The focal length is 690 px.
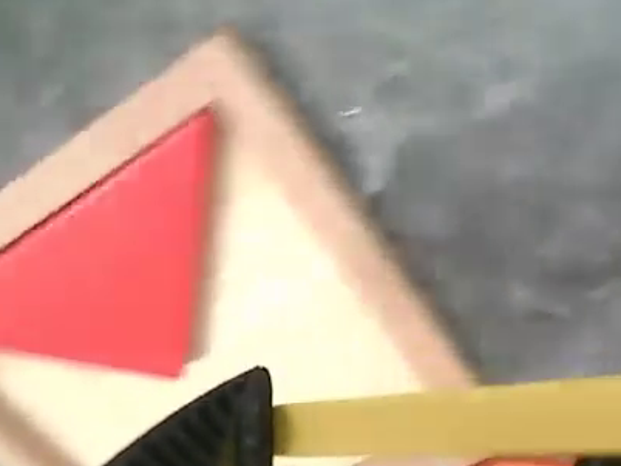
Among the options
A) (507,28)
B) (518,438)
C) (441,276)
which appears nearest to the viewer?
(518,438)

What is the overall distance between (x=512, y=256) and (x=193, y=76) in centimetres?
8.2

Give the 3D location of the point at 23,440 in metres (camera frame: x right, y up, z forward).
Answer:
(-0.077, -0.056, 0.187)

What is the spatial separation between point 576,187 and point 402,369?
6.1 cm

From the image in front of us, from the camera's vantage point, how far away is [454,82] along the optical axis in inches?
5.87

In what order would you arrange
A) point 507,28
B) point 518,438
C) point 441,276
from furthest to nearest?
1. point 441,276
2. point 507,28
3. point 518,438

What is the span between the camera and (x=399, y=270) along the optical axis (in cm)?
16.1

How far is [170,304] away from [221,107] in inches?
1.88

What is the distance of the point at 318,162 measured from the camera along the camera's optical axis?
15.0 cm

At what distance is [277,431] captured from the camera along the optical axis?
118 mm

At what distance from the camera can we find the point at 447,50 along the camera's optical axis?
14.7 cm

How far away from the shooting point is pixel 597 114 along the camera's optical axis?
0.15m

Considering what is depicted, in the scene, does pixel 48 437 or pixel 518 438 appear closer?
pixel 518 438

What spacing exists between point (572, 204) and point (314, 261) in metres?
0.06

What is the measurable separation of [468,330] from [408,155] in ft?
0.16

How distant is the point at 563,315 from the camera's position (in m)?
0.17

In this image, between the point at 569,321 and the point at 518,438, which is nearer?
the point at 518,438

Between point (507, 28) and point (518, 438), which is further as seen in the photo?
point (507, 28)

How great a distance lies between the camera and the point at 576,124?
151 millimetres

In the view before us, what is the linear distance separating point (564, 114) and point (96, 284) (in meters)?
0.11

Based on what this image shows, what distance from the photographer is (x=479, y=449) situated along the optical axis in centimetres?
10.4

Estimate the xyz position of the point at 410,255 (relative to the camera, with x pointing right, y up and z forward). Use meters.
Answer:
(0.024, -0.005, 0.165)

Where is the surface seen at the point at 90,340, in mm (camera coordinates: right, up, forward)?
(-53, -26, 168)
